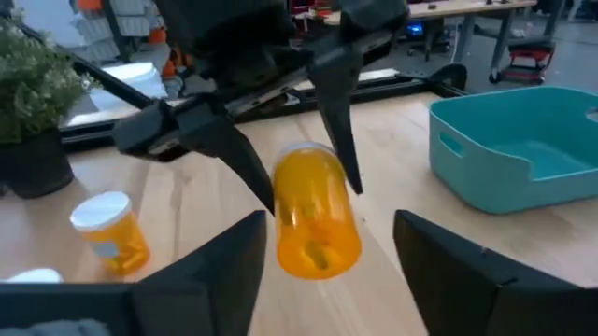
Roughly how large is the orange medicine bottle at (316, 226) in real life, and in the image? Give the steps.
Real span ≈ 6.9 cm
Edges: (312, 143), (320, 278)
Span in pixels = sqrt((320 - 312)^2 + (278 - 143)^2) = 135 px
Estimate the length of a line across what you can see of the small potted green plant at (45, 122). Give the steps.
Real span ≈ 18.4 cm
Edges: (45, 43), (45, 193)
Span in pixels = 193 - 43 = 150 px
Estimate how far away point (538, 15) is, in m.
3.18
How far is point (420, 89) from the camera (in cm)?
61.6
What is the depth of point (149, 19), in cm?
223.7
